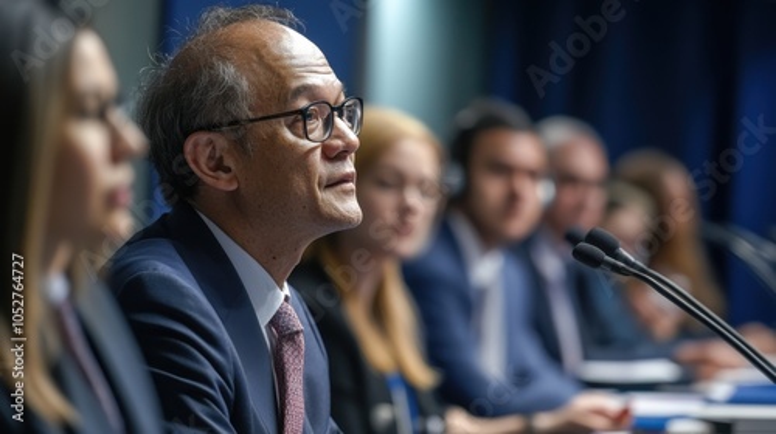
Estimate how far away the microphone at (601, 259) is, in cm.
330.3
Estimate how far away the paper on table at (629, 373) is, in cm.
779.5
